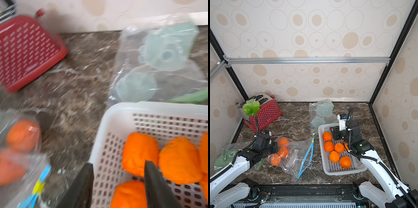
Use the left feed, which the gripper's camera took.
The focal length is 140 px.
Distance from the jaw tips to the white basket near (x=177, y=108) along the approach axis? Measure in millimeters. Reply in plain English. The approach depth from the fingertips to the white basket near (x=177, y=108) is about 120 millimeters.
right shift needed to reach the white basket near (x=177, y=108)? yep
